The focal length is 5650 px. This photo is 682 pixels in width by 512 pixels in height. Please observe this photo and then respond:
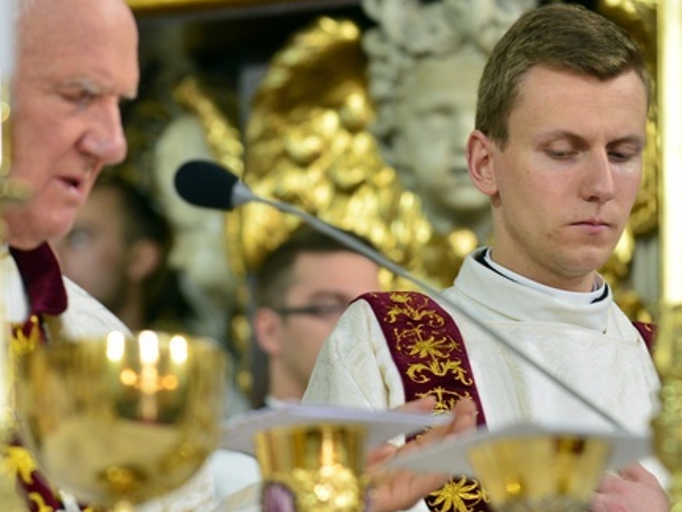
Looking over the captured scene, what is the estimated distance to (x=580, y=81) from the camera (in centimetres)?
907

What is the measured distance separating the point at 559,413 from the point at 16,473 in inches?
52.2

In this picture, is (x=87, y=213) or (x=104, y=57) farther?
(x=87, y=213)

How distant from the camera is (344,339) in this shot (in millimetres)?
9109

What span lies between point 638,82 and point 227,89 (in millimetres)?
5483

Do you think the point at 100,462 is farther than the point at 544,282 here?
No

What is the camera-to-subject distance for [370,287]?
14.2 metres

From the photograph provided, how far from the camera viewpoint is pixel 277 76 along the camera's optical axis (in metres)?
14.4

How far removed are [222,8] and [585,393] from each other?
210 inches

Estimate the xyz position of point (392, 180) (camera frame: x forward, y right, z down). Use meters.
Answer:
(14.24, 0.13, -0.19)

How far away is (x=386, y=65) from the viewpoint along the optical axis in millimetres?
14229

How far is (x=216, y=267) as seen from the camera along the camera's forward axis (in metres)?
14.5

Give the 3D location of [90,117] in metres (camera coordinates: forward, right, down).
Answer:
(8.23, -0.36, -0.20)

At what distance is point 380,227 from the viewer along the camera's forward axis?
46.5 feet

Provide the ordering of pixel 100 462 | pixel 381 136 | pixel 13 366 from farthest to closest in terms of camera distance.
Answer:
pixel 381 136
pixel 13 366
pixel 100 462

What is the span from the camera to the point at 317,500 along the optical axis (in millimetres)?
6355

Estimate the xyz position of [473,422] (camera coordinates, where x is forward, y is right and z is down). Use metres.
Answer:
(7.25, 0.17, 0.21)

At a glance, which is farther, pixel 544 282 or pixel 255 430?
pixel 544 282

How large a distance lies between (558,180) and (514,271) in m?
0.37

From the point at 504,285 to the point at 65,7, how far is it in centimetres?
127

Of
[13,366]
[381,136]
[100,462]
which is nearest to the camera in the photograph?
[100,462]

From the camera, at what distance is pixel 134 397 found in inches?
235

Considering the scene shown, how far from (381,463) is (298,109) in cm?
725
